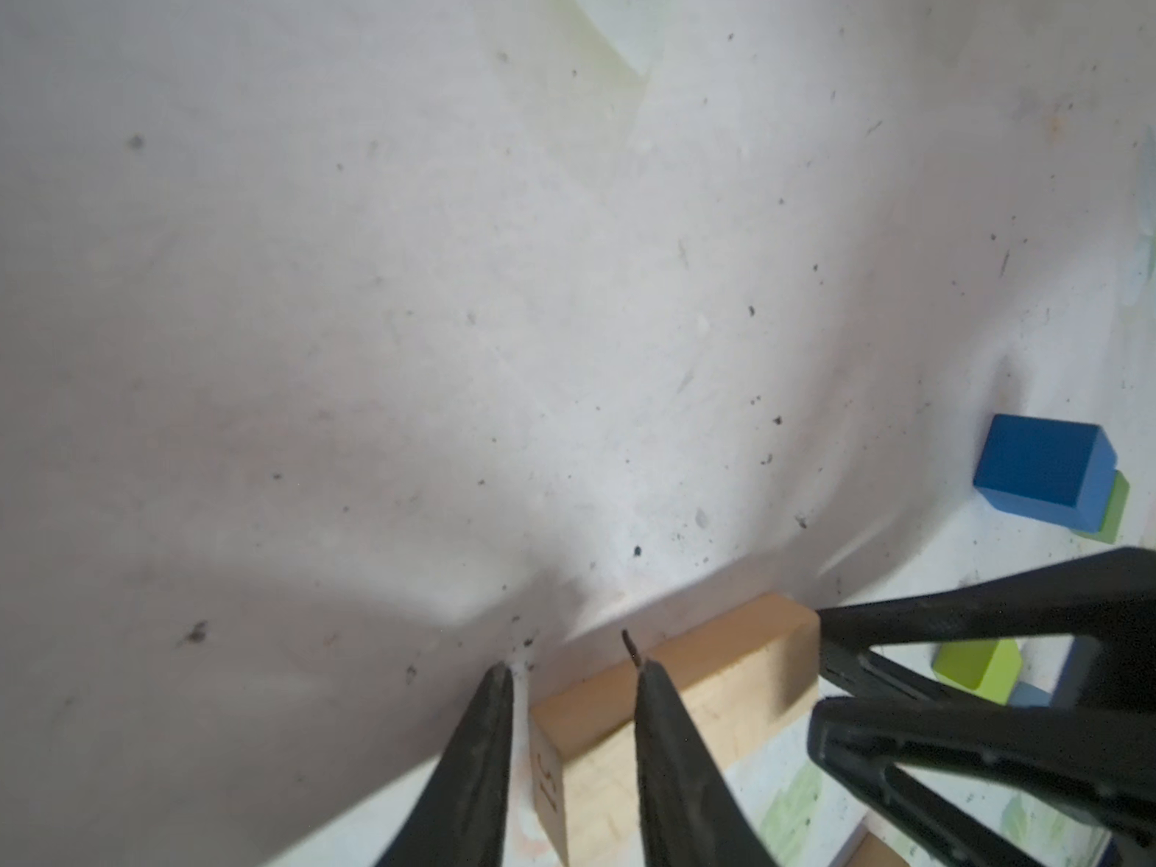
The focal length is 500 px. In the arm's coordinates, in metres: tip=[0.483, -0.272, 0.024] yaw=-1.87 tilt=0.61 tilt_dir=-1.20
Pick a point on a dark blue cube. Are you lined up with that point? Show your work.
Dark blue cube: pixel (1043, 477)
Where the gripper would land if lowered straight down: (548, 671)
Offset right in the picture ≈ 0.191 m
Offset up in the picture ≈ 0.020 m
Picture right, in the arm's axes = (cos(yaw), sin(yaw)) = (cos(-1.87), sin(-1.87)) = (-0.295, -0.956)
Picture up, in the arm's axes = (-sin(yaw), cos(yaw)) = (0.956, -0.295)
Move = offset right × picture right + offset up × picture up = 0.191 × (-0.295, -0.956) + 0.020 × (0.956, -0.295) = (-0.037, -0.188) m
Goal = tip + move = (0.483, -0.272) + (-0.037, -0.188) = (0.446, -0.460) m
Distance to move = √((-0.037)² + (-0.188)²) = 0.192 m
Lined up (within 0.02 m)? 0.192 ≥ 0.02, so no
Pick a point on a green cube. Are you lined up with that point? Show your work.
Green cube: pixel (979, 664)
Where the gripper would land if lowered straight down: (548, 671)
Offset right in the picture ≈ 0.174 m
Offset up in the picture ≈ -0.046 m
Picture right, in the arm's axes = (cos(yaw), sin(yaw)) = (cos(-1.87), sin(-1.87)) = (-0.295, -0.956)
Picture up, in the arm's axes = (-sin(yaw), cos(yaw)) = (0.956, -0.295)
Move = offset right × picture right + offset up × picture up = 0.174 × (-0.295, -0.956) + (-0.046) × (0.956, -0.295) = (-0.095, -0.153) m
Goal = tip + move = (0.483, -0.272) + (-0.095, -0.153) = (0.388, -0.425) m
Distance to move = √((-0.095)² + (-0.153)²) = 0.180 m
Lined up (within 0.02 m)? 0.180 ≥ 0.02, so no
